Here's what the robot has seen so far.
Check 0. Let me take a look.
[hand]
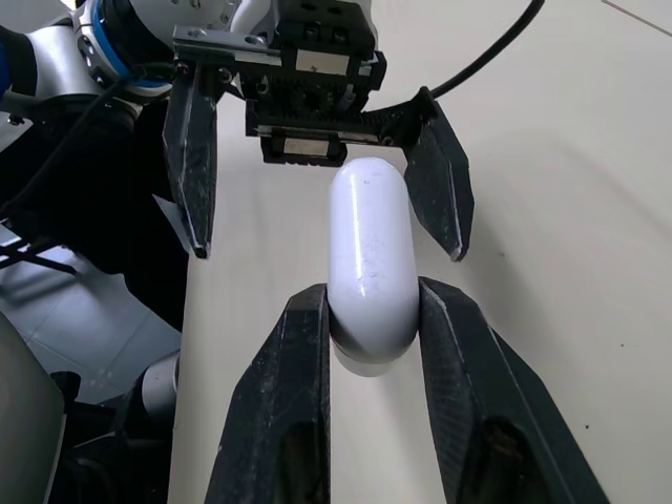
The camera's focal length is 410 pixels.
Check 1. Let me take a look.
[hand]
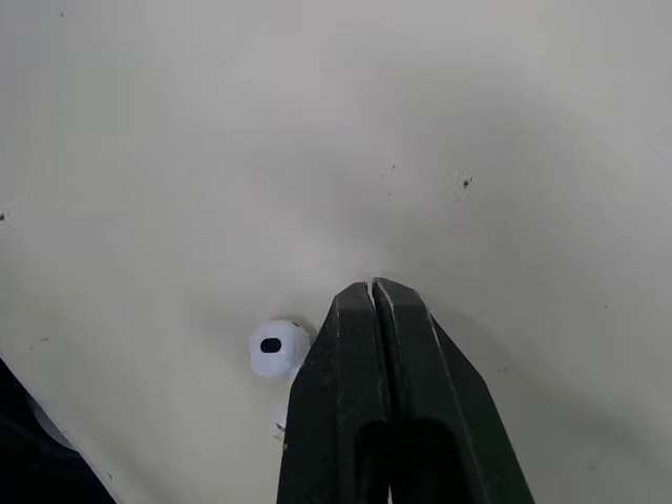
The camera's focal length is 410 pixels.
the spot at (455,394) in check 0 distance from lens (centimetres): 6.6
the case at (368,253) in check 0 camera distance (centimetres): 9.0
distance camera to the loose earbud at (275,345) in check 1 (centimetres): 10.9
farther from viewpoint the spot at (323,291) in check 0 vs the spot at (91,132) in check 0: spot at (91,132) in check 0
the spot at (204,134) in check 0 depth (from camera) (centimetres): 12.7
